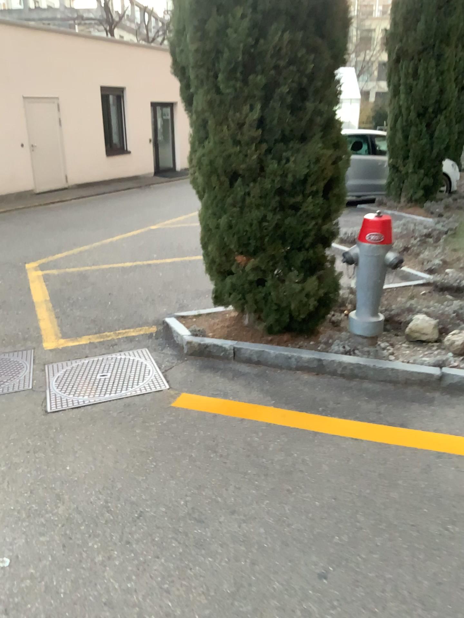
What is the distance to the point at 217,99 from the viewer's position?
2924mm

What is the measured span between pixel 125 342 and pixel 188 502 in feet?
5.91

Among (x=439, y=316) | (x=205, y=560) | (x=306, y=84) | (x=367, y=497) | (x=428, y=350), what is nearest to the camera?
(x=205, y=560)

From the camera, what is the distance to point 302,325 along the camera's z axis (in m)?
3.54

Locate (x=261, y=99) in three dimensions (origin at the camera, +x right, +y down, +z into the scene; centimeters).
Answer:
(17, -114, 288)

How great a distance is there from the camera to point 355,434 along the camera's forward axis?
246 cm

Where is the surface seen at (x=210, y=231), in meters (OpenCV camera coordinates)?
(-0.14, -0.46, 3.40)

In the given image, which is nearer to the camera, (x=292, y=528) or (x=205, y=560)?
(x=205, y=560)

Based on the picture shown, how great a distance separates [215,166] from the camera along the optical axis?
10.2 feet

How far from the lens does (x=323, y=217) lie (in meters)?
3.22

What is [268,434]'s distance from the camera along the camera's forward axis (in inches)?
99.3

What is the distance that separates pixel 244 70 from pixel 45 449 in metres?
2.23

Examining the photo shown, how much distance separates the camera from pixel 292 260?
3.28 m

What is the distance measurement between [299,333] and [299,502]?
160cm

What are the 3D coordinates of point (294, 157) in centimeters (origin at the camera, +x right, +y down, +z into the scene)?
(37, -84, 299)

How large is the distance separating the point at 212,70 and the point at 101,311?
7.64ft

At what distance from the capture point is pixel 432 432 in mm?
2461

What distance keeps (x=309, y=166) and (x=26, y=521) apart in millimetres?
2321

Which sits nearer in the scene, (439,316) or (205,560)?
(205,560)

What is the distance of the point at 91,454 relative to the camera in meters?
2.43

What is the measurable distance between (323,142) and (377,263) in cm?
80

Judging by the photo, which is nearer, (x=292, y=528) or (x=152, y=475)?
(x=292, y=528)

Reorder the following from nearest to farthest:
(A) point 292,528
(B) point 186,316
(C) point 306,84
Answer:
1. (A) point 292,528
2. (C) point 306,84
3. (B) point 186,316
